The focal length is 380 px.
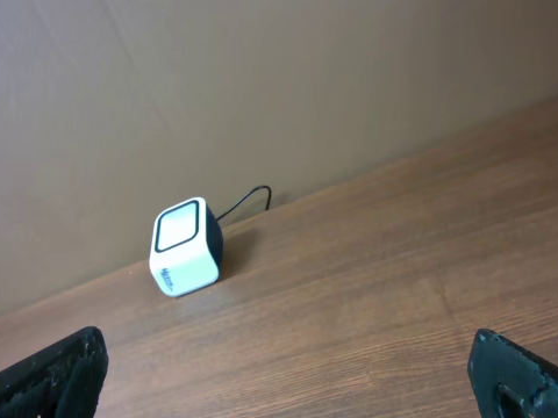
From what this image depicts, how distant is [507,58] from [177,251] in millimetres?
556

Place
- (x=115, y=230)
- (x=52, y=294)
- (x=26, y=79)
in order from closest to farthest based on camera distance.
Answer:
(x=26, y=79)
(x=115, y=230)
(x=52, y=294)

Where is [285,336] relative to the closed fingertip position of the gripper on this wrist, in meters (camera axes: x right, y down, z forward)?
(0.004, 0.090, 0.274)

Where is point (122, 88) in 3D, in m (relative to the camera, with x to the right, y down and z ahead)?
(-0.243, -0.188, 0.591)

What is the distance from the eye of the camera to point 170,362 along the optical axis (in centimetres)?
41.2

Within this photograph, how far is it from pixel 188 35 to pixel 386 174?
0.360 m

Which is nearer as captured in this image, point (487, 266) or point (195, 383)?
point (487, 266)

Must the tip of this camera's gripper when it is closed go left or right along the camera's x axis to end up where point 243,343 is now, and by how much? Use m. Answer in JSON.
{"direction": "left", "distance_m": 0.038}

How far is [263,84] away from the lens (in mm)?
582

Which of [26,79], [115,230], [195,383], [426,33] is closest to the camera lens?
[195,383]

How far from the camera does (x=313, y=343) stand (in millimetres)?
345

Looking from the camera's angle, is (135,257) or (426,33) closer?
(426,33)

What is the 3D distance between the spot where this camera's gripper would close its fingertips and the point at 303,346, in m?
0.269

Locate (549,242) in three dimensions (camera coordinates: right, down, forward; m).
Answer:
(0.238, 0.029, 0.323)

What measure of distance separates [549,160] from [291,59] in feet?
1.200

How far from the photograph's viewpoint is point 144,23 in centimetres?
54.8

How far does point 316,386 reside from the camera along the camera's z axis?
0.996 feet

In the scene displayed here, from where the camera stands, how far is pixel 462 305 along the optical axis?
0.307 m

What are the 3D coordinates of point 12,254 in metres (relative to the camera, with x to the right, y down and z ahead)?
(-0.511, 0.088, 0.730)

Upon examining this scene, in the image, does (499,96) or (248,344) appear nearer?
(248,344)

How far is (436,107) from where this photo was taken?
58.7 cm

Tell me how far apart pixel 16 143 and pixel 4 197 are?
113mm

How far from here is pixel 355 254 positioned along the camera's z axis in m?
0.432

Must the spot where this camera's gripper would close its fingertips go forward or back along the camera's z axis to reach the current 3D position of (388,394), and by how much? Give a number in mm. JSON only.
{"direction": "forward", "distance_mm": 175}

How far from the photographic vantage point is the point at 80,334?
0.285ft

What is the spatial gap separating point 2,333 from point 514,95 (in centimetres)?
97.7

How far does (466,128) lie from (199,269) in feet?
1.544
